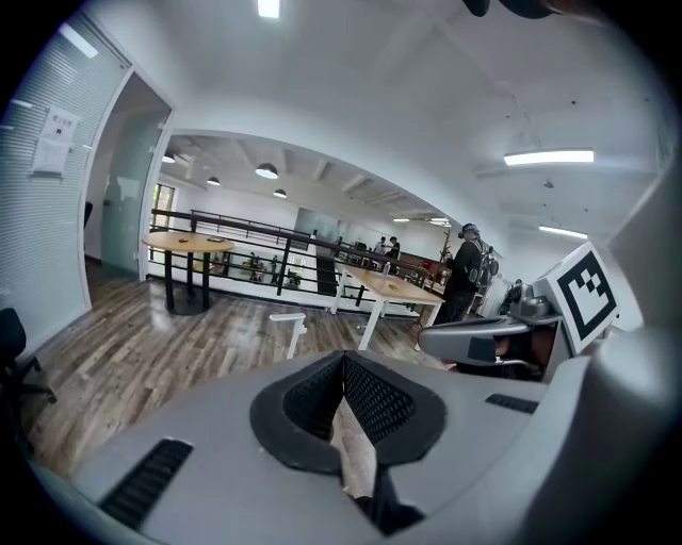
Of the two, the surface at [427, 171] and the surface at [226, 332], the one nearest the camera is the surface at [226, 332].
From the look of it, the surface at [256, 151] is 4.31 meters from the camera.
In this photo, of the surface at [339, 417] and the surface at [239, 177], the more distant one is the surface at [239, 177].
Relative to the camera, the surface at [295, 237] sits at a depth of 2.14 meters.
